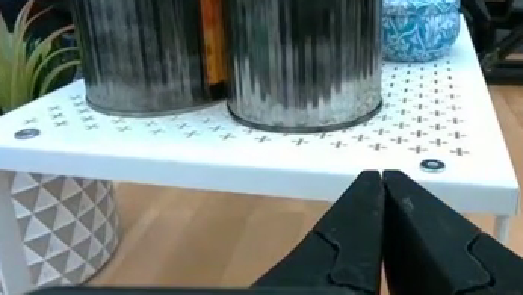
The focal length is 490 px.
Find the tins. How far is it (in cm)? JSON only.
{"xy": [297, 9], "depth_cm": 19.1}
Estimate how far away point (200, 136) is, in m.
0.205
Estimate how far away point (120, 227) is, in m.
0.393
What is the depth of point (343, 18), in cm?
19.7
